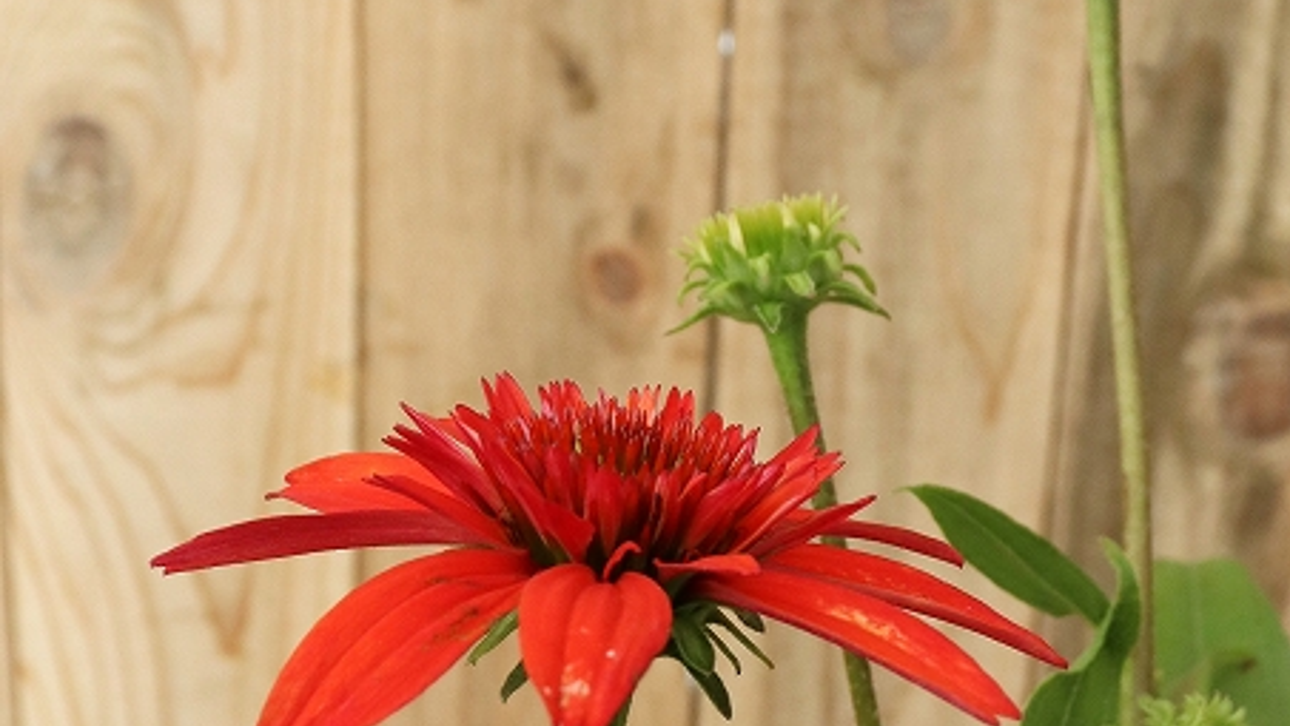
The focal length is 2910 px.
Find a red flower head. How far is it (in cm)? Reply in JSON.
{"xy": [582, 565], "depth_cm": 28.9}
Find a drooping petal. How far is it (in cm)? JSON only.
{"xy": [306, 536], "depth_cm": 29.4}
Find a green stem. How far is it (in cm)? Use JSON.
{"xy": [1134, 508], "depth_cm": 40.5}
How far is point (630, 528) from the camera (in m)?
0.295
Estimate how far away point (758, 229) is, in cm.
37.7
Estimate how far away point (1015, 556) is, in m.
0.418
